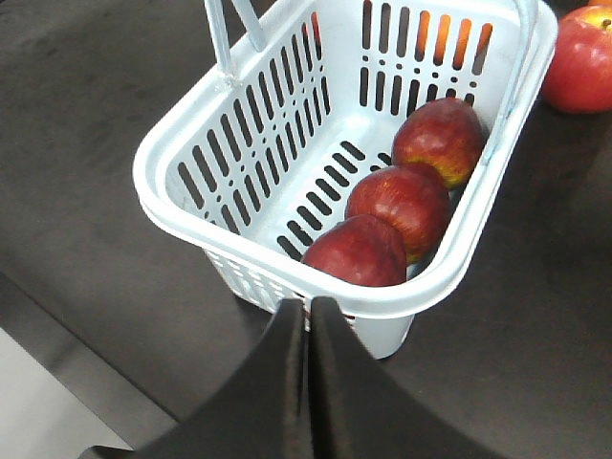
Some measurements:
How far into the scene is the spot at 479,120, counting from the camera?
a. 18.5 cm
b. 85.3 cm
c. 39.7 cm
c

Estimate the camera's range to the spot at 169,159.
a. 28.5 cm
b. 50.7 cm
a

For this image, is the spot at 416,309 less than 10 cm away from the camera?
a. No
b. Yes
a

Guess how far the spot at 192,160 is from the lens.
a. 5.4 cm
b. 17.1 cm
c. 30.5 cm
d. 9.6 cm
c

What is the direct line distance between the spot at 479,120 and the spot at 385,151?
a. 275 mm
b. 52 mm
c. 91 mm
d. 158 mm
c

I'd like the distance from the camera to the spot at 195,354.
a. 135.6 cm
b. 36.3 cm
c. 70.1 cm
b

